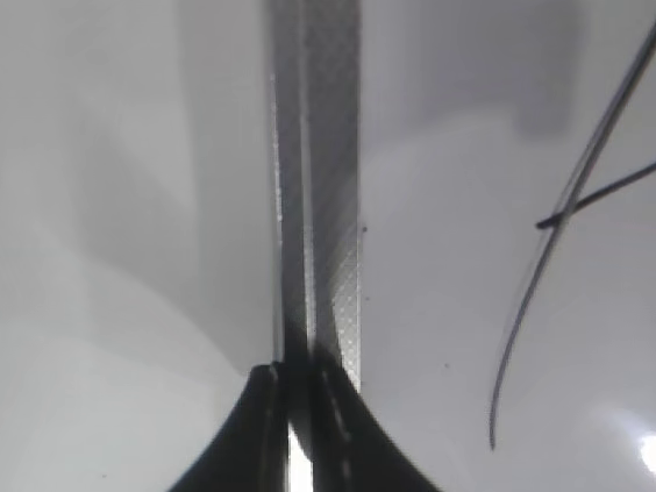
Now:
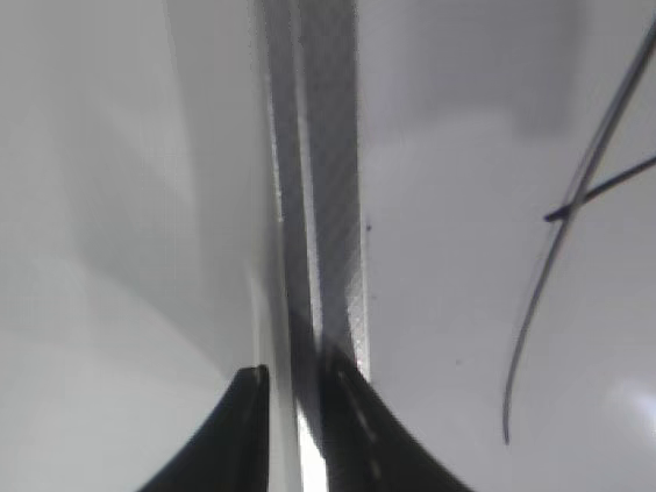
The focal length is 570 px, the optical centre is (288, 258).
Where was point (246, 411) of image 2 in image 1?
on the gripper
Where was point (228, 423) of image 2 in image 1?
on the gripper
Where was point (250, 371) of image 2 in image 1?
on the gripper
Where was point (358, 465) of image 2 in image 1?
on the gripper
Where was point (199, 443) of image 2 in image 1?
on the gripper
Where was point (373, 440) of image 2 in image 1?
on the gripper
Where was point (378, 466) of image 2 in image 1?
on the gripper
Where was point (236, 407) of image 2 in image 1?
on the gripper
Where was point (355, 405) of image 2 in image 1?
on the gripper
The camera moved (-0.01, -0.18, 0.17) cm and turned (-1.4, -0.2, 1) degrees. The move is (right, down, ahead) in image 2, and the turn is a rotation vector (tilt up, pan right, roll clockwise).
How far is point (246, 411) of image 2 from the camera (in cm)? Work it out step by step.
In image 1: it moves with the camera, so can't triangulate
Depth by eye ≈ 9.6 cm
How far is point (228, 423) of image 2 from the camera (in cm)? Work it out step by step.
In image 1: it moves with the camera, so can't triangulate
Depth by eye ≈ 9.2 cm
